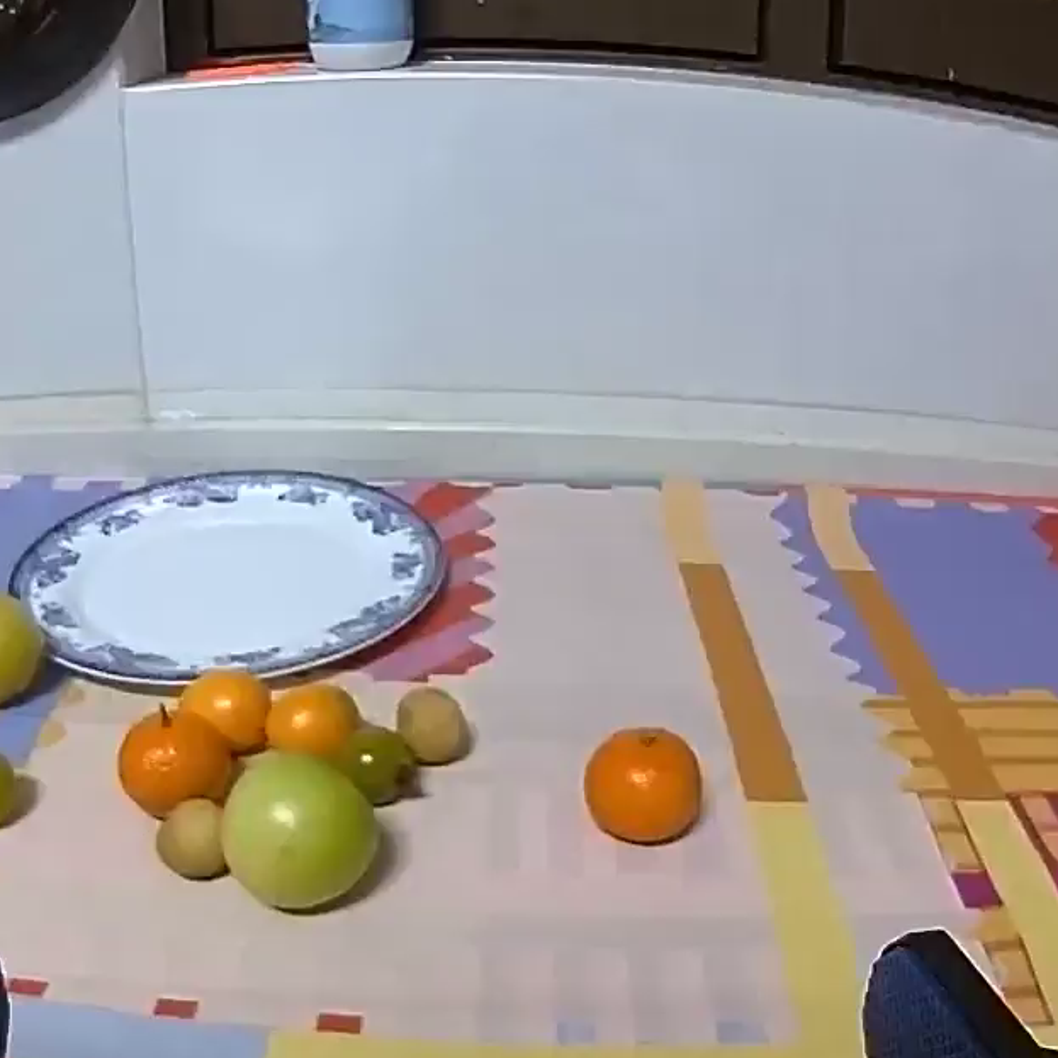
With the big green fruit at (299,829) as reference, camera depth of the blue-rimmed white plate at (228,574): farther.
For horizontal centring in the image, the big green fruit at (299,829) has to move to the right.
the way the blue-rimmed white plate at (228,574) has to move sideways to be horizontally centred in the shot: right.
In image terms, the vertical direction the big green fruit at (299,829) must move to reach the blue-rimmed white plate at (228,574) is up.
